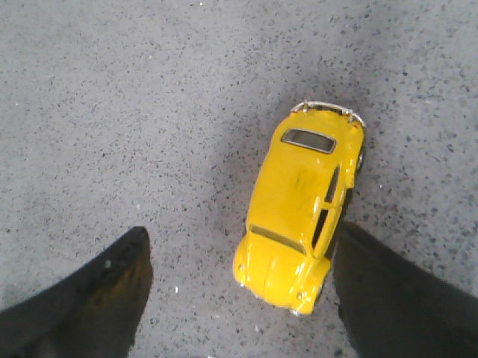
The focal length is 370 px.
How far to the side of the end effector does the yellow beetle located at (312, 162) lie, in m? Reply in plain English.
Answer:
The side-to-side move that centers the gripper on the yellow beetle located at (312, 162) is 0.036 meters to the right.
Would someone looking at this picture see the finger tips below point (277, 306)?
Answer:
No.
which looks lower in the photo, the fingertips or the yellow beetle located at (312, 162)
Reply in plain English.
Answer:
The fingertips are lower in the photo.
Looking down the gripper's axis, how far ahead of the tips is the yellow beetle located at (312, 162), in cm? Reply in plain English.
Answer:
Depth-wise, along the approach, the yellow beetle located at (312, 162) lies in front of the fingers by 6.4 centimeters.
